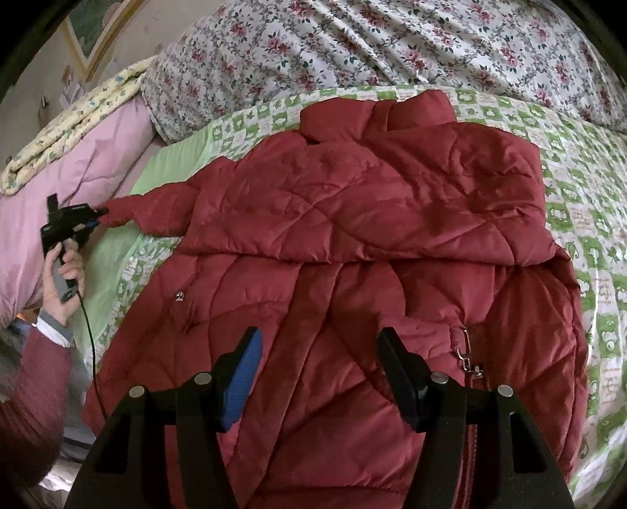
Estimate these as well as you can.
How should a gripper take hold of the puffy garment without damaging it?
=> Pinch a fabric fold gently, avoiding metal parts
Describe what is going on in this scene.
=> A dark red puffer jacket is spread out on a bed with patterned bedding. Two black gripper jaws reach in from the bottom of the view, and on the left a person's hand holds a black device with a cable whose tip is at the jacket's sleeve.
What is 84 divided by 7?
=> It is 12
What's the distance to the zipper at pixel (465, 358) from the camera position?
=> Around 12.5 centimetres.
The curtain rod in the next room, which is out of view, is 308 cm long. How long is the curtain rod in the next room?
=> The curtain rod is 308 cm long.
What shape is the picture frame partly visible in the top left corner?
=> The visible part has straight edges, suggesting a rectangular frame.
